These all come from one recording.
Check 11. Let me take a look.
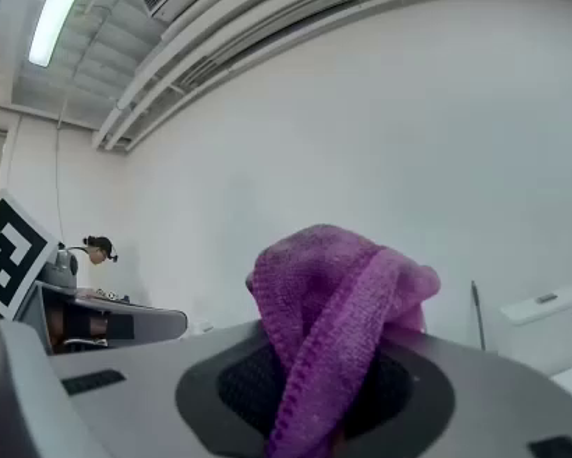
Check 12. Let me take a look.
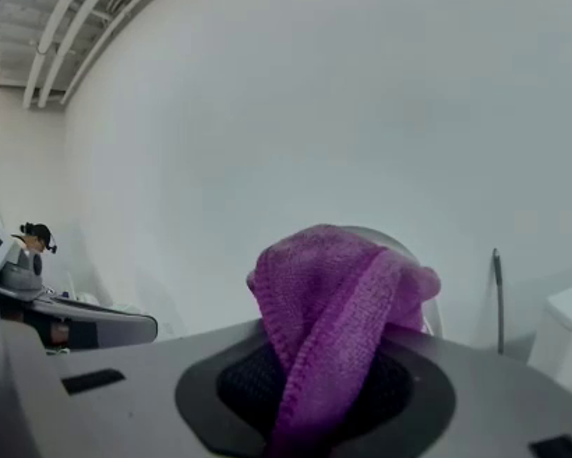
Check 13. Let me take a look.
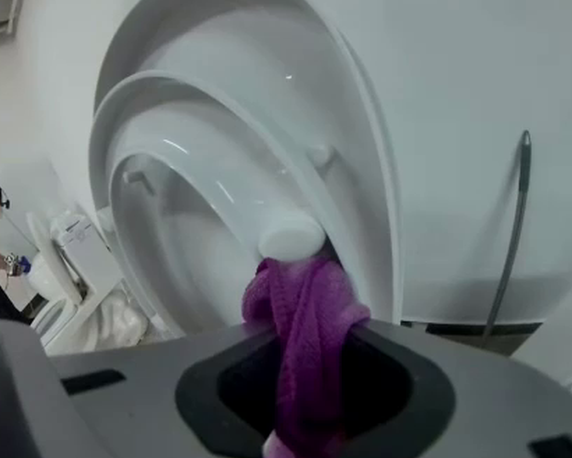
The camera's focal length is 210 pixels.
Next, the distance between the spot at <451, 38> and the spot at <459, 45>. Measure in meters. 0.02 meters
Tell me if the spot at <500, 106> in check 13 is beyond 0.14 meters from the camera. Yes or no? Yes
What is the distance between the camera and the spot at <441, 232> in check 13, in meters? 0.45 meters
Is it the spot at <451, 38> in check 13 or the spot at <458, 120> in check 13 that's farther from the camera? The spot at <458, 120> in check 13
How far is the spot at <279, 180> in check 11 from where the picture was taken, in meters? 1.37 meters
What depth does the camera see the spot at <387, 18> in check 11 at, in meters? 0.95 meters
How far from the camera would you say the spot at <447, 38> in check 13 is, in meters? 0.22 meters
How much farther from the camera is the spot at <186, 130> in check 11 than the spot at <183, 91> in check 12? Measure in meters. 1.00 meters
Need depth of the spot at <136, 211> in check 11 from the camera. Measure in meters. 2.39 meters
